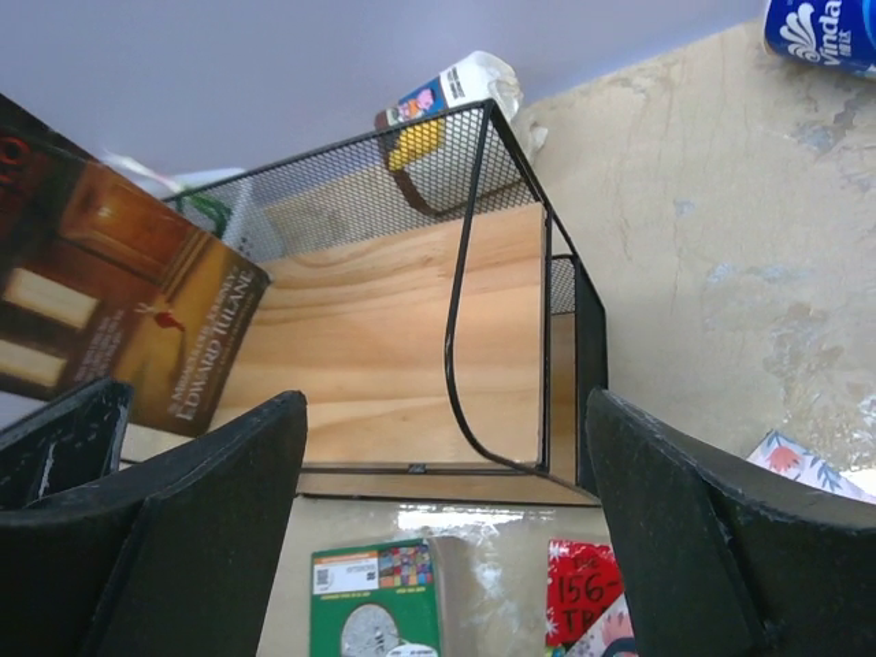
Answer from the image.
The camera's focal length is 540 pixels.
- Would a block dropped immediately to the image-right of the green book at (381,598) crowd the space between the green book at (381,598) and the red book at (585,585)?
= yes
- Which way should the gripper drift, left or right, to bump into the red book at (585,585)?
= right
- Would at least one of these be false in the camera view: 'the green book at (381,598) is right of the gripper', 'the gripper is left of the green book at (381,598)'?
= yes
